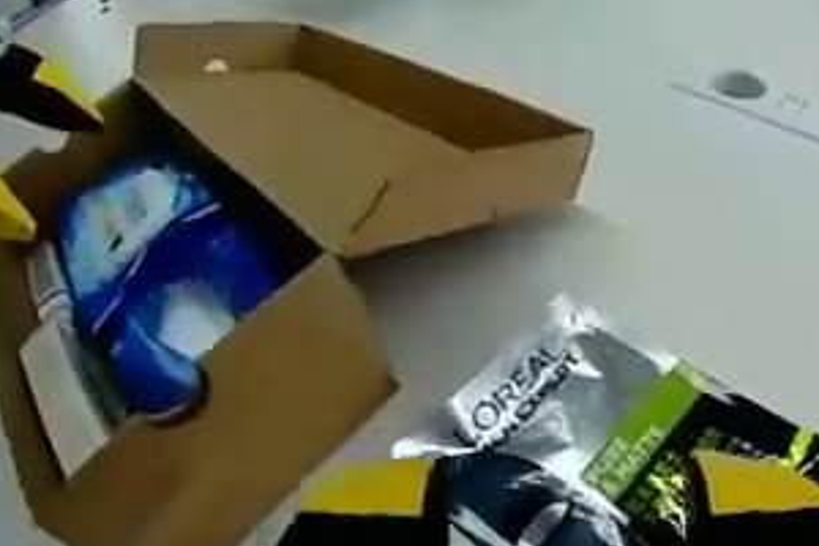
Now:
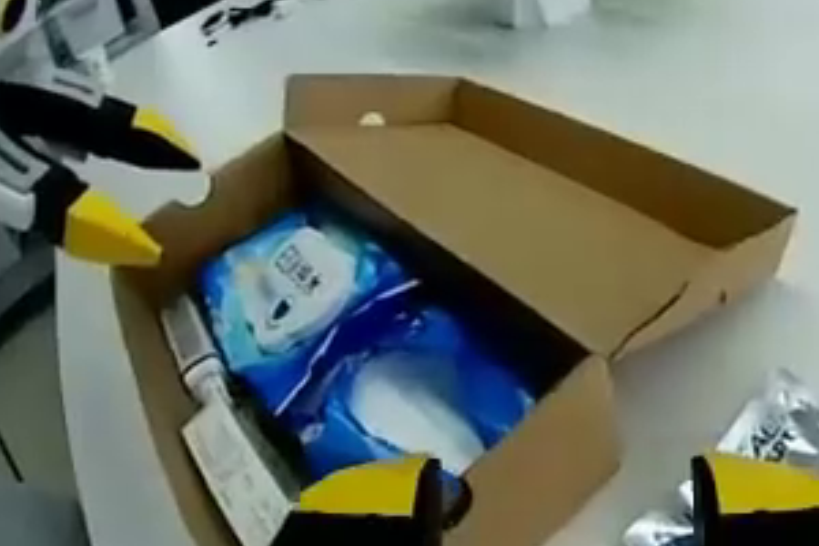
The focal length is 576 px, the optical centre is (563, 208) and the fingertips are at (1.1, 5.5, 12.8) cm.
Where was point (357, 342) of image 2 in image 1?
[165, 263]
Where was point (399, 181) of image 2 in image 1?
[218, 117]
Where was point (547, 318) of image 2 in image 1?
[298, 223]
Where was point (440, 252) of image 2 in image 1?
[232, 175]
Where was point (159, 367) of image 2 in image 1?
[15, 303]
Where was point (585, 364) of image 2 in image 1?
[317, 263]
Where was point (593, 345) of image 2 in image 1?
[326, 244]
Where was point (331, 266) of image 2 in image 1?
[158, 198]
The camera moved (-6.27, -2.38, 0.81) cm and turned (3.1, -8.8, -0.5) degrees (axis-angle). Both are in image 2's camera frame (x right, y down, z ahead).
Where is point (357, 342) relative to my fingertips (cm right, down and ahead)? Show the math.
Match in image 1: (165, 263)
Lens distortion: too large to triangulate
Estimated depth ≈ 25.7 cm
Right of the camera ≈ -9.8 cm
Down from the camera ≈ 6.4 cm
From the fingertips = (right, down, depth) - fingertips = (-9.8, 6.4, 25.7) - (1.1, 5.5, 12.8) = (-10.9, 0.9, 12.9) cm
Between the fingers? no
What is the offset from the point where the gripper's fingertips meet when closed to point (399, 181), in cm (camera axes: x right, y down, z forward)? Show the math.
Match in image 1: (218, 117)
Lens distortion: too large to triangulate
Estimated depth ≈ 31.5 cm
Right of the camera ≈ -9.2 cm
Down from the camera ≈ -1.5 cm
From the fingertips = (right, down, depth) - fingertips = (-9.2, -1.5, 31.5) - (1.1, 5.5, 12.8) = (-10.3, -7.0, 18.7) cm
Between the fingers? no
